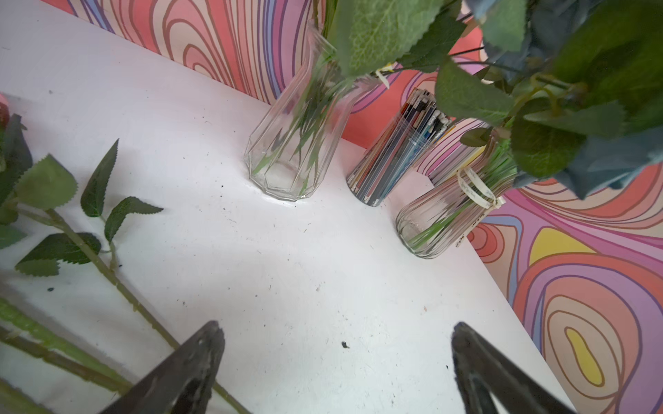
the vase at 293,141 distance from fingertips - 0.22 metres
the pencil cup at 404,141 lateral side vs the fingertips - Right
shift to point the gripper at the green stem at 116,385 - 0.13 metres to the left; 0.07 metres down
fingertips to the pencil cup at 404,141 along approach axis - 0.30 metres
